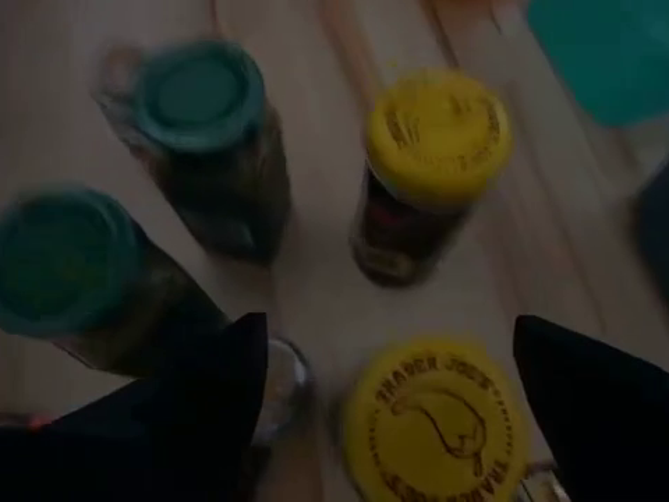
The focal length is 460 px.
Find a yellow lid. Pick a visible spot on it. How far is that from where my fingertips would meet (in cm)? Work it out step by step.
Where the fingertips would meet: at (400, 331), depth ~ 10.9 cm
Yellow lid: at (434, 432), depth ~ 11.3 cm
Ahead = object depth - fingertip depth = 11.3 - 10.9 = 0.4 cm
Right of the fingertips ~ 0.9 cm
Down from the fingertips ~ 2.6 cm
Total distance = sqrt(ahead**2 + right**2 + down**2) = sqrt(0.4**2 + 0.9**2 + 2.6**2) = 2.8 cm
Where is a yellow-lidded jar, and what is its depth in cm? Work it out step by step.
Position in the image: (438, 134)
Edges: (367, 139), (467, 210)
Apparent size = sqrt((467 - 367)**2 + (210 - 139)**2) = 123 px
Actual size ~ 4.1 cm
Distance from the camera = focal length * actual size / apparent size = 460 * 4.1 / 123 = 15.3 cm
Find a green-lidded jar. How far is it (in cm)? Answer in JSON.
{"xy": [78, 286], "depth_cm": 12.4}
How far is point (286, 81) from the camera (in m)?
0.281
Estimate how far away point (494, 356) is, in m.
0.229
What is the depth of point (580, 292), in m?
0.244
